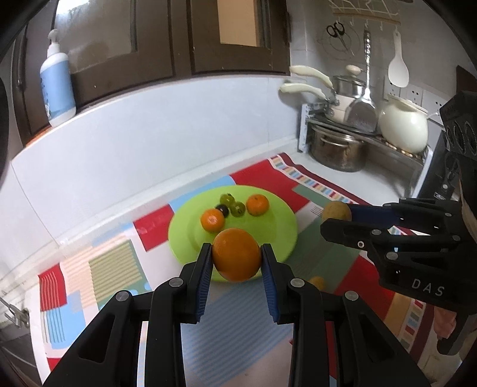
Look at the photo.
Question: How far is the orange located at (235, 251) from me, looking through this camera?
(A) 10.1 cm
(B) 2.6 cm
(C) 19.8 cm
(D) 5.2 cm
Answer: A

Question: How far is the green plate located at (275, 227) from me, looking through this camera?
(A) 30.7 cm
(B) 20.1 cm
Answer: A

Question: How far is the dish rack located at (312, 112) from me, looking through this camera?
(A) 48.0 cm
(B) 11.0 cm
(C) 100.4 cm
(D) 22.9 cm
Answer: A

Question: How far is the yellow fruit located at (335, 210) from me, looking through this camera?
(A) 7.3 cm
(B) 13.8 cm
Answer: B

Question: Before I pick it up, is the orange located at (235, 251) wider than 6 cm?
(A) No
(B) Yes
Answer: A

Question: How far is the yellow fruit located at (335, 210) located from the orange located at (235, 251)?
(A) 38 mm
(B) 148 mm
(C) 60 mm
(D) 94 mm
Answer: D

